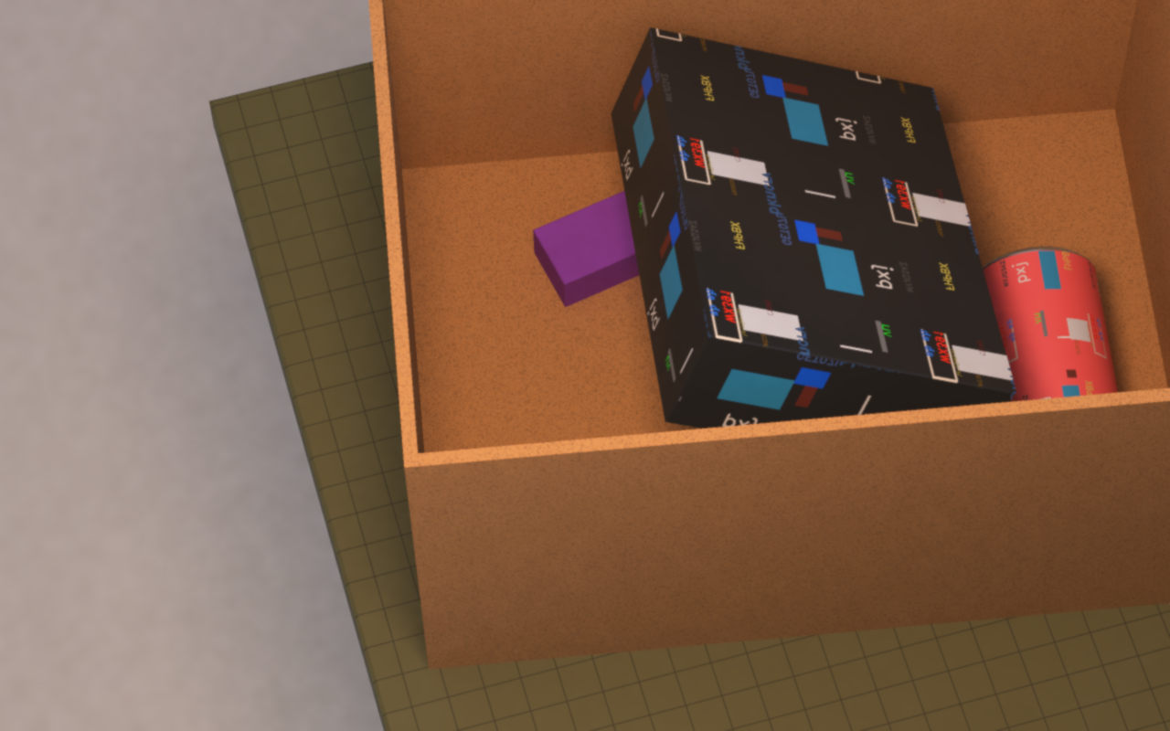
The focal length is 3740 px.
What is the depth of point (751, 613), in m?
1.85
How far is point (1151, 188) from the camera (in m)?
1.94
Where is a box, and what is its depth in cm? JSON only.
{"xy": [799, 239], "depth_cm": 180.3}
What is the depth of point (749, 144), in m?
1.85
